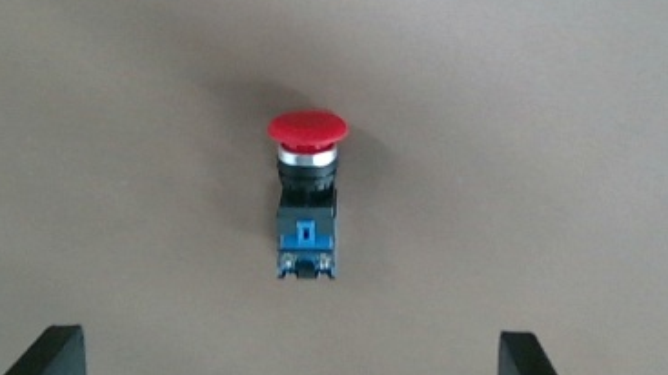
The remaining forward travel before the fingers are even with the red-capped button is 17.5 cm.
